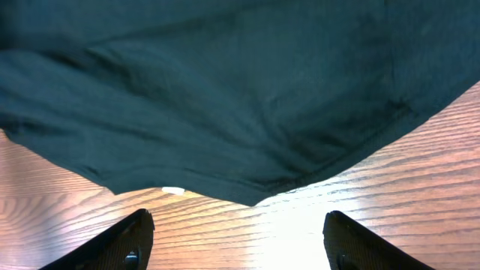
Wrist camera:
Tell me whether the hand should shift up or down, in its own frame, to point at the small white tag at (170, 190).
down

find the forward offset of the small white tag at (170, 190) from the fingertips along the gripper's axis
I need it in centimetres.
15.7

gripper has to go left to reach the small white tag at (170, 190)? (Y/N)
Y

